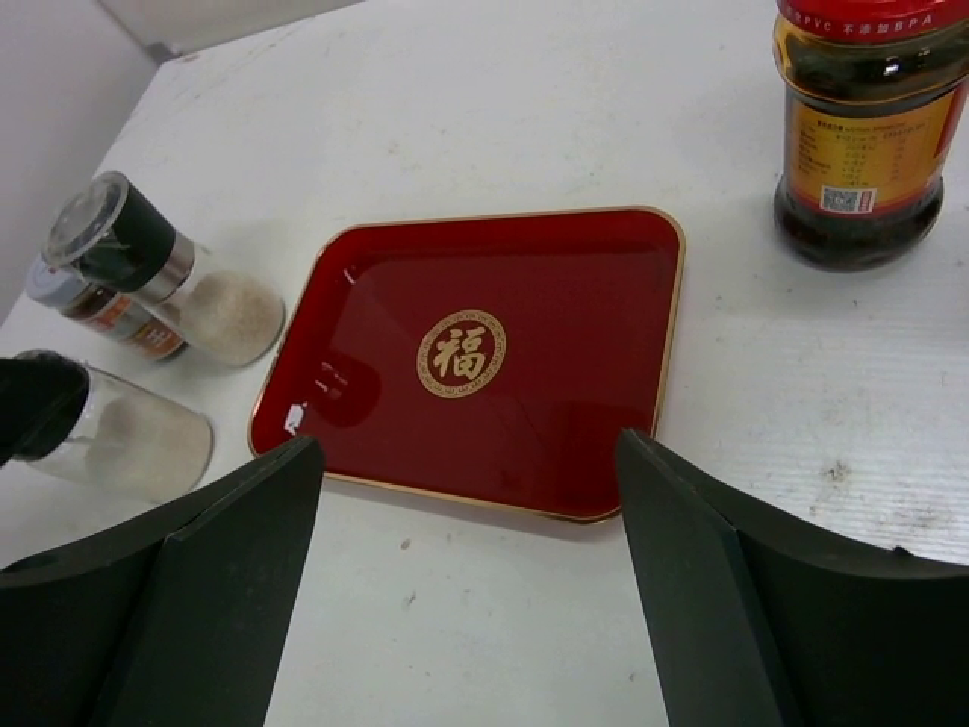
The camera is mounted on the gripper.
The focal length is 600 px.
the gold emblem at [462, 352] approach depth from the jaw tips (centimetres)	14.4
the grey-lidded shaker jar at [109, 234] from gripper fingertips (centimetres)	26.3
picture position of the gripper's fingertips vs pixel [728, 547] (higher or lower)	higher
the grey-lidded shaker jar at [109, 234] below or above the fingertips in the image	above
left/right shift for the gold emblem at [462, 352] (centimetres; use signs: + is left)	0.8
